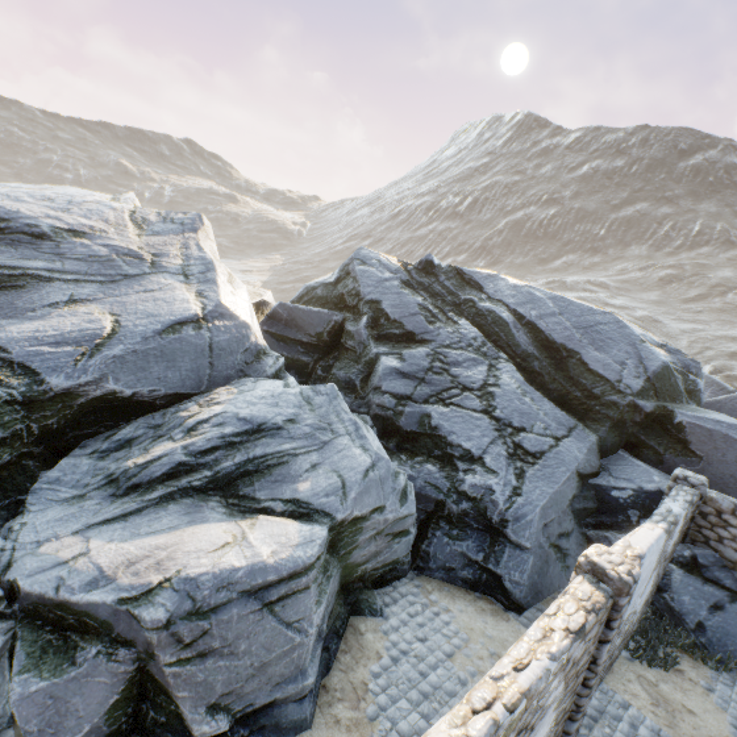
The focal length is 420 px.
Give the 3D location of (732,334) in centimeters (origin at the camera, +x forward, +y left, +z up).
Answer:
(3772, -3357, 311)

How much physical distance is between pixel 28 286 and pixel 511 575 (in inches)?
529

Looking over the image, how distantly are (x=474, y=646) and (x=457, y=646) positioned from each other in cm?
36

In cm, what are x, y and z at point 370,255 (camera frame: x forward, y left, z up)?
(1632, -10, 437)

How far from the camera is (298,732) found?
245 inches

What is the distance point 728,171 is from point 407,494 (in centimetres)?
9477

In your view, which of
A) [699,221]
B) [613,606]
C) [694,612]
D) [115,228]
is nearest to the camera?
[613,606]

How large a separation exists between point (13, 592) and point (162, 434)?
3426 mm

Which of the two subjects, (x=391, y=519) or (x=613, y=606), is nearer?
(x=613, y=606)

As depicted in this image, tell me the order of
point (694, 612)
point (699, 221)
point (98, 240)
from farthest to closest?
point (699, 221) > point (98, 240) > point (694, 612)

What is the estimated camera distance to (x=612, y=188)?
76040mm

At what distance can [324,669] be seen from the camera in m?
7.19

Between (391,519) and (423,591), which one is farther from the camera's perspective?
(423,591)

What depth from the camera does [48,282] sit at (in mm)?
10887

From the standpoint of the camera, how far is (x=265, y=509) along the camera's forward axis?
300 inches

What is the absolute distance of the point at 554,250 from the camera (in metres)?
72.1

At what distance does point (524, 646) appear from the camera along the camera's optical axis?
4.74m

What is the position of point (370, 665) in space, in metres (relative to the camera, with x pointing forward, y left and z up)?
(7.45, -0.04, -5.22)

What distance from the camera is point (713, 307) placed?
4661cm

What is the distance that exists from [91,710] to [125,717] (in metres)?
0.54

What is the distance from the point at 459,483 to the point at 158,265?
1046 cm

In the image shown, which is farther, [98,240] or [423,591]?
[98,240]

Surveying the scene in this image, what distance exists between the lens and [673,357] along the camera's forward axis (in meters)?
15.6
